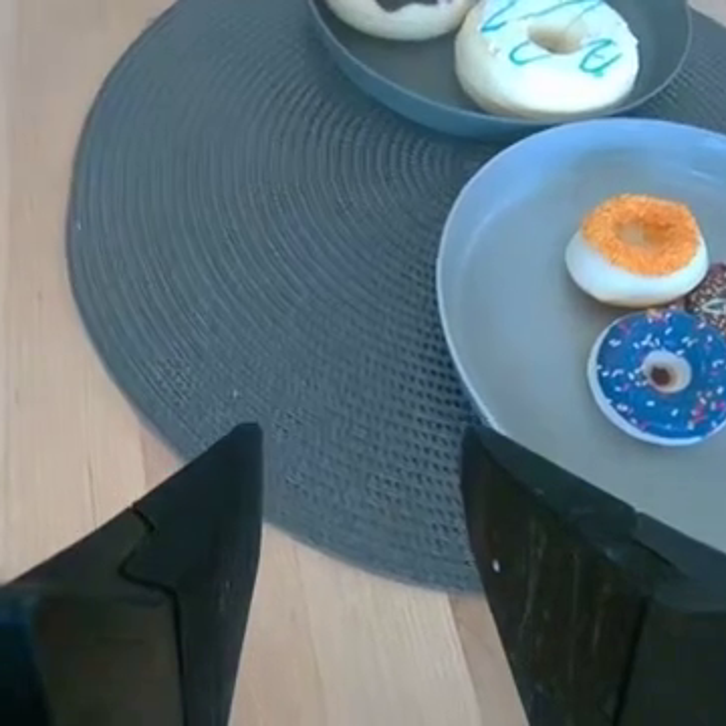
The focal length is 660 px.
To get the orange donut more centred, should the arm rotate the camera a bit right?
Yes

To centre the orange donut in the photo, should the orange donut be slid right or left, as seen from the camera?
Left

